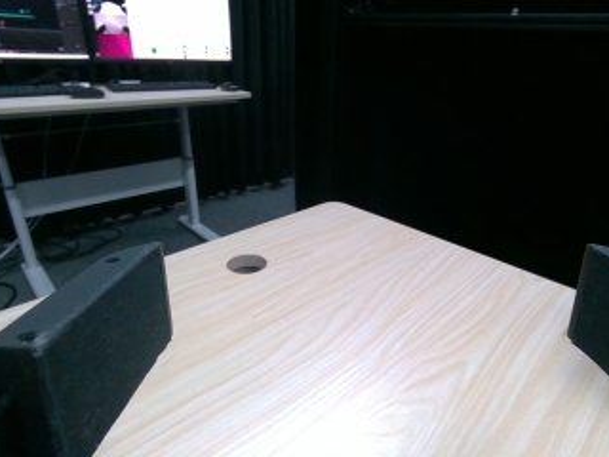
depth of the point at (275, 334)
The depth is 15.9 inches.
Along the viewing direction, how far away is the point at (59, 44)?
Roughly 65.8 inches from the viewpoint.
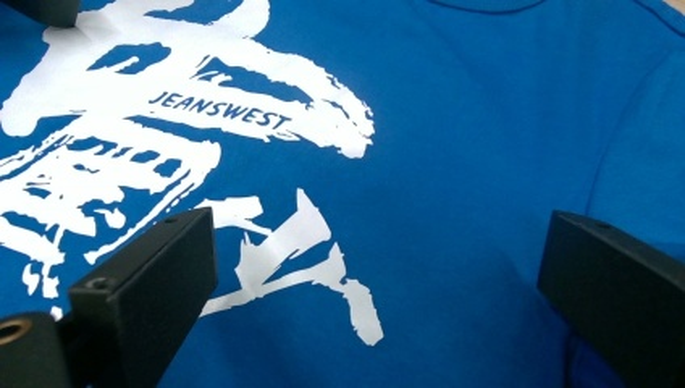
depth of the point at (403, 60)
The depth is 5.7 inches.
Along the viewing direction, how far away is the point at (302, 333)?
Roughly 3.7 inches from the viewpoint.
